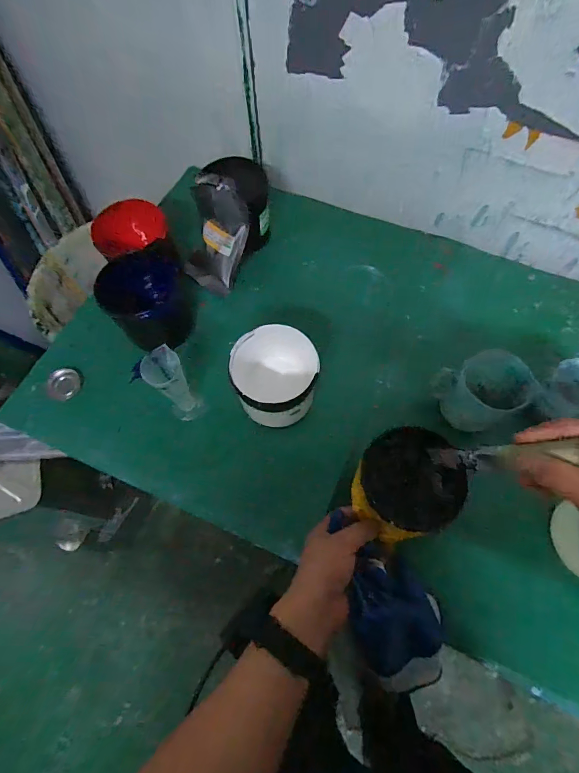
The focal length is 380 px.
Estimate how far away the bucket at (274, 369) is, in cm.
57.0
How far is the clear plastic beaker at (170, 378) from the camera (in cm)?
56.0
